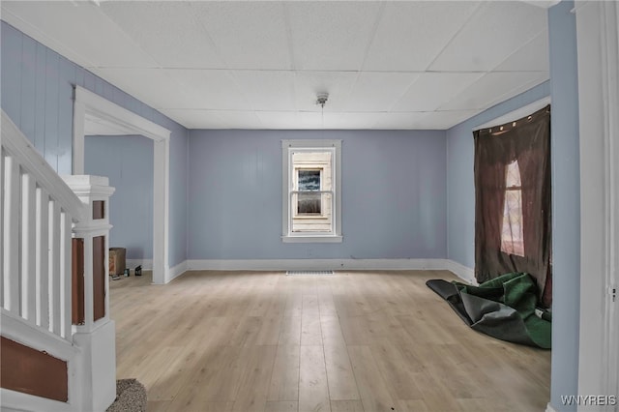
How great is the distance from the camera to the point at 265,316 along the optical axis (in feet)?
10.7

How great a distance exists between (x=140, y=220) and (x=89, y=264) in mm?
4710

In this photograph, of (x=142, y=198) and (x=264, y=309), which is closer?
(x=264, y=309)

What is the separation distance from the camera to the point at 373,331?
291 centimetres

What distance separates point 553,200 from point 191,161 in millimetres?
5087

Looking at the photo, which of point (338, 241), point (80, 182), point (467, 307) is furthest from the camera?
point (338, 241)

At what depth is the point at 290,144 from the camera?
5.39 meters

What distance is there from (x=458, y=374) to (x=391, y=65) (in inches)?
101

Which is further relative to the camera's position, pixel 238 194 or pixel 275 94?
pixel 238 194

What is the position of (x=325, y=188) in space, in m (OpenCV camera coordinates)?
(0.32, -0.35, 6.09)

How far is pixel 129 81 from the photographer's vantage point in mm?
3172

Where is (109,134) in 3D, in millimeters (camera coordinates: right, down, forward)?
(-3633, -1293, 5594)

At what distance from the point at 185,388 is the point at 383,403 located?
4.19ft

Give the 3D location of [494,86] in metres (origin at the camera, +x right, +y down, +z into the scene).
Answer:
(1.97, -1.27, 3.27)

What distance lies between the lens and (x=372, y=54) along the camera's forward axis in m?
2.56

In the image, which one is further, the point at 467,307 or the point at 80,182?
the point at 467,307

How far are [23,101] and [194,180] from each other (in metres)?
3.22

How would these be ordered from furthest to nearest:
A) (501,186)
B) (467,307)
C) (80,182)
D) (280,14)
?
(501,186)
(467,307)
(280,14)
(80,182)

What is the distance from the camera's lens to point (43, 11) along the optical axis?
198 centimetres

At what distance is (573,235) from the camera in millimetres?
1514

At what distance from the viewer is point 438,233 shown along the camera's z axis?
5414 millimetres

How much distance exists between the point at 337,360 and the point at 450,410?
2.72ft

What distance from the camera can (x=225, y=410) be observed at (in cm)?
181
